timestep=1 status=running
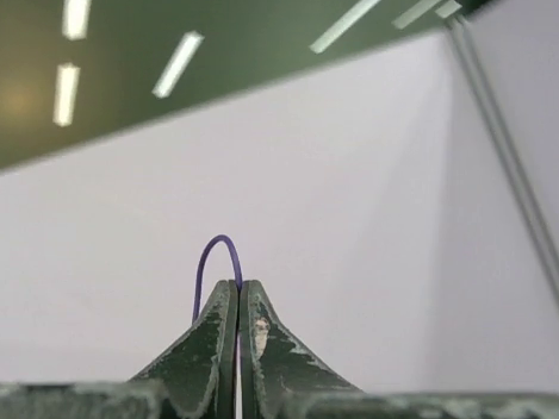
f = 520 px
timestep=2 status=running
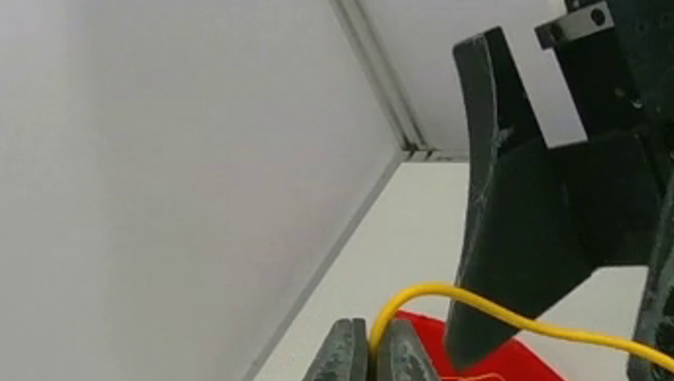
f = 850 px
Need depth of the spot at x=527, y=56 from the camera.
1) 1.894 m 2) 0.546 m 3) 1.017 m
3
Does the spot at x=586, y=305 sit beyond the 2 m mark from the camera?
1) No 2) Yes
1
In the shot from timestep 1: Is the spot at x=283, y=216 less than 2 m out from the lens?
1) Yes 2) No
1
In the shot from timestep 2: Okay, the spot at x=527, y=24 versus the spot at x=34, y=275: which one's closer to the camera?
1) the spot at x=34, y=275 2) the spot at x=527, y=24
1
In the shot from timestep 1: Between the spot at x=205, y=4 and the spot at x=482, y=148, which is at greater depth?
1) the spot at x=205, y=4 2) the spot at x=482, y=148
1
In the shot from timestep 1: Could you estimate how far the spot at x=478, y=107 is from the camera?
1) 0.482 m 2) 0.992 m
2
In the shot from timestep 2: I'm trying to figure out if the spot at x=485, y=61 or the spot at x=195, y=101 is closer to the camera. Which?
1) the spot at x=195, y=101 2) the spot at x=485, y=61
2
